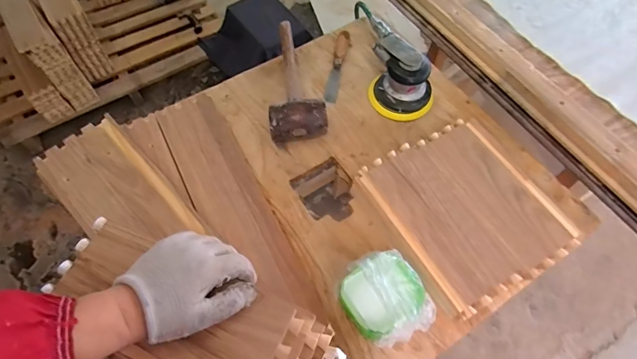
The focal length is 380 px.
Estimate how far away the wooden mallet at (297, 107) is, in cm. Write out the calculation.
Edge pixels: (279, 23), (318, 136)
Physical size across the line of sight ≈ 21.4 cm
Apparent size = sqrt((318 - 279)^2 + (136 - 23)^2) = 120 px
Distance = focal length * physical size / apparent size = 380 * 21.4 / 120 = 67.8 cm
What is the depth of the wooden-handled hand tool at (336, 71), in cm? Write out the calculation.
Edge pixels: (345, 30), (329, 103)
Physical size across the line of sight ≈ 14.2 cm
Apparent size = sqrt((345 - 329)^2 + (103 - 30)^2) = 75 px
Distance = focal length * physical size / apparent size = 380 * 14.2 / 75 = 71.9 cm
